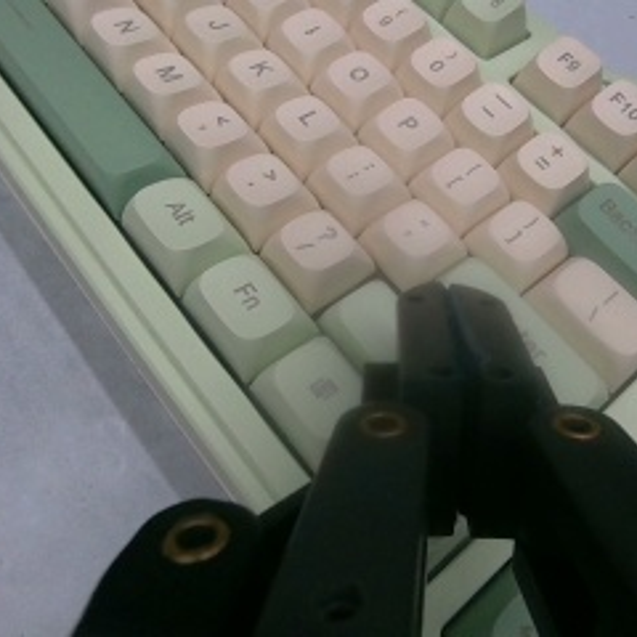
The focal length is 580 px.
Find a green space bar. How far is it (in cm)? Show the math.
Position in the image: (110, 147)
Endpoints: (32, 113), (95, 65)
Size in the image = sqrt((95 - 32)^2 + (113 - 65)^2) = 79 px
Physical size: about 1.8 cm
Distance = focal length * physical size / size in the image = 580 * 1.8 / 79 = 13.2 cm
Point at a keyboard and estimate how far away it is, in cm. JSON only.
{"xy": [274, 157], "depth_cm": 12.6}
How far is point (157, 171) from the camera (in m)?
0.121
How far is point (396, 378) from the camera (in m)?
0.086
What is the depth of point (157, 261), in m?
0.115
